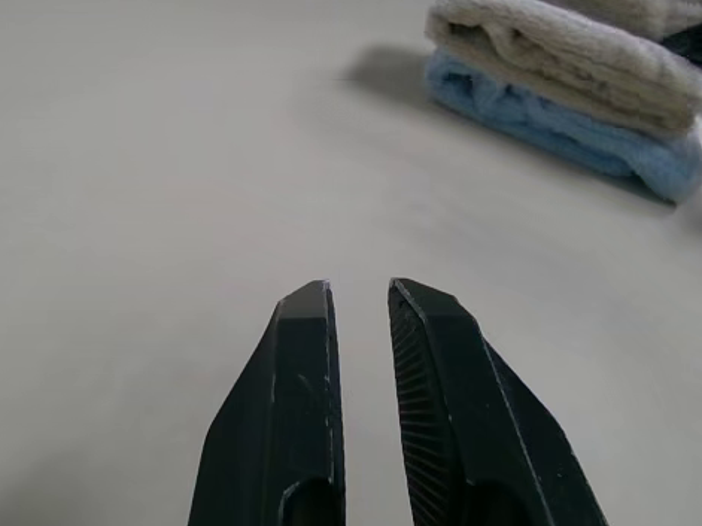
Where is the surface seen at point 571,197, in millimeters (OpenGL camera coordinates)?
(117, 35, -324)

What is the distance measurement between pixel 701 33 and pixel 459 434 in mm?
356

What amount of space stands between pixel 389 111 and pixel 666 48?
0.159m

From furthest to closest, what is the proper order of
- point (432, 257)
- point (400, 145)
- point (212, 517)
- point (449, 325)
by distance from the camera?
point (400, 145) → point (432, 257) → point (449, 325) → point (212, 517)

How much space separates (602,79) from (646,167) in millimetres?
57

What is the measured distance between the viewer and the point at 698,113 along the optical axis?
1.067 ft

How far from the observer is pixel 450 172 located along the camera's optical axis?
310mm

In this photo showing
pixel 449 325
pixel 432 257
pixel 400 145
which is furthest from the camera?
pixel 400 145

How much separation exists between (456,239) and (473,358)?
0.615ft

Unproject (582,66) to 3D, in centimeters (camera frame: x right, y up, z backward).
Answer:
(12.6, 10.8, -32.8)

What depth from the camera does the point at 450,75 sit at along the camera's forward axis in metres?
0.380

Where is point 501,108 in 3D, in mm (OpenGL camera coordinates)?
(92, 96, -369)

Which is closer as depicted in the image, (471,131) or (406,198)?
(406,198)

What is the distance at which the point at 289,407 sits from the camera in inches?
2.52

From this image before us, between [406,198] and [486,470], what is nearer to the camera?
[486,470]

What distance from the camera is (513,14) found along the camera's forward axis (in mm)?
329

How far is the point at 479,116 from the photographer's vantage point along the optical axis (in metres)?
0.375

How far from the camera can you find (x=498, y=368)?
0.072 meters

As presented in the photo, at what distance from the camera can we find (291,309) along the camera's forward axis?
0.083m

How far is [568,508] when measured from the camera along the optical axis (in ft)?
0.197

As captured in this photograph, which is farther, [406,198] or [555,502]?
[406,198]

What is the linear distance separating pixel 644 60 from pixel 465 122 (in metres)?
0.100
